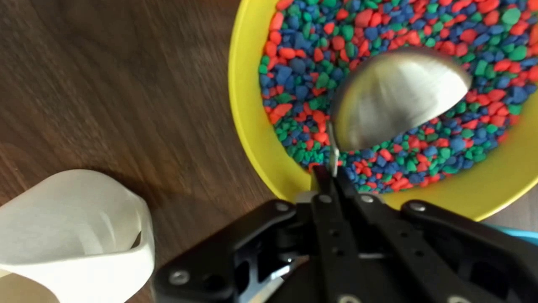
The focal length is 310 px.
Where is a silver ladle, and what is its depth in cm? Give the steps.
Location: (397, 98)
Edge pixels: (365, 61), (405, 132)
Size in pixels = sqrt((405 - 365)^2 + (132 - 61)^2) = 81 px
Real size ≈ 3.5 cm
Distance = focal length * real size / size in pixels = 310 * 3.5 / 81 = 13.4 cm
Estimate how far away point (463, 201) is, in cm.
17.7
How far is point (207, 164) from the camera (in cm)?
23.1
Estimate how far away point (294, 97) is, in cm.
17.6
